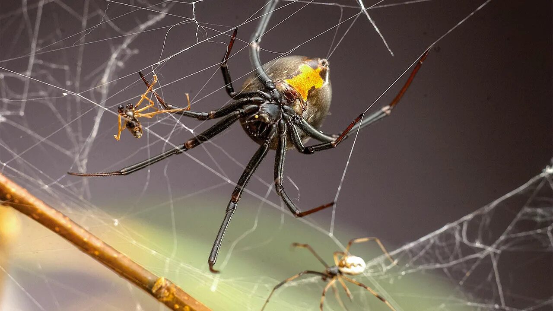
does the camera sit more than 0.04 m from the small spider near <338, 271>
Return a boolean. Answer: true
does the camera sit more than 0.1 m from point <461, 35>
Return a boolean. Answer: false
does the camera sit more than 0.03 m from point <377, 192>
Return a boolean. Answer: true
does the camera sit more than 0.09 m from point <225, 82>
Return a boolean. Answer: false
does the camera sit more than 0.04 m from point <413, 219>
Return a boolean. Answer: true
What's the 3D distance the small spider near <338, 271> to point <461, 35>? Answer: Roughly 2.7 cm in a straight line.
